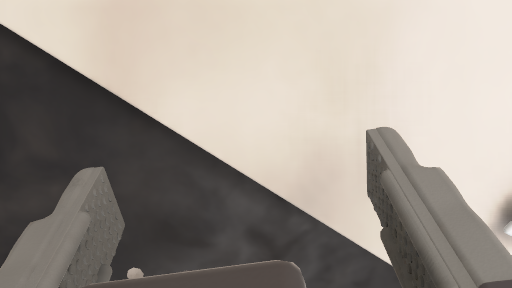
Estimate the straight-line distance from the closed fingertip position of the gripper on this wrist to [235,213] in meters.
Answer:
0.071

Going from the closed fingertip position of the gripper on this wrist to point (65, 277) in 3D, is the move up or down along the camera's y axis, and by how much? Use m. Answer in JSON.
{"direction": "down", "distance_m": 0.023}

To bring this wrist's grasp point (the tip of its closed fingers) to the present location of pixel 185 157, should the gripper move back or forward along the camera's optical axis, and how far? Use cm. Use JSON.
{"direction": "forward", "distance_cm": 5.0}

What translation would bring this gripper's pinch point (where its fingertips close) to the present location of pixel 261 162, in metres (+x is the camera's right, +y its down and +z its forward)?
(0.009, -0.005, 0.034)

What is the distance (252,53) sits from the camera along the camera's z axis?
168 mm

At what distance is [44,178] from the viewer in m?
0.211

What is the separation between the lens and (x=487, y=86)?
0.178 metres

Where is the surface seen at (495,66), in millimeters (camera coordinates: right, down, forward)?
(99, -32, 173)

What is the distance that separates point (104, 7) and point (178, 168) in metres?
0.085

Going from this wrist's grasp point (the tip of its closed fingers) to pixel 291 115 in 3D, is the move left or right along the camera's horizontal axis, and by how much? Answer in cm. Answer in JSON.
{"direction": "right", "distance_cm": 2.2}

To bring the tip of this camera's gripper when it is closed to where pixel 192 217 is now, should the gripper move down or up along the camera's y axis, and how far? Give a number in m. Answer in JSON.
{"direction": "down", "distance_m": 0.026}

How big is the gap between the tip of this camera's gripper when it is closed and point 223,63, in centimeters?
4.8

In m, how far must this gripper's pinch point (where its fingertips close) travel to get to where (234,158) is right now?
0.034

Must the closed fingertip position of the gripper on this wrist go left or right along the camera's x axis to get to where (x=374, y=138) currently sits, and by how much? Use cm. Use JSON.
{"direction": "right", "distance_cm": 4.6}

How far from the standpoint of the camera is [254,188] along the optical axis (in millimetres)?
218

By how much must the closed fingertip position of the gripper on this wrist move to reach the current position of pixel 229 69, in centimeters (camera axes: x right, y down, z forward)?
(-0.4, -4.4, 1.3)

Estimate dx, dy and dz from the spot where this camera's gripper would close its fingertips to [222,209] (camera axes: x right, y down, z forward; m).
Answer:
(-0.012, 0.022, 0.066)

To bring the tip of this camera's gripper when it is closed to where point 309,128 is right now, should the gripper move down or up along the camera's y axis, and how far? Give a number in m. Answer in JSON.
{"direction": "up", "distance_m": 0.020}

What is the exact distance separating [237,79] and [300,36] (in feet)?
0.100
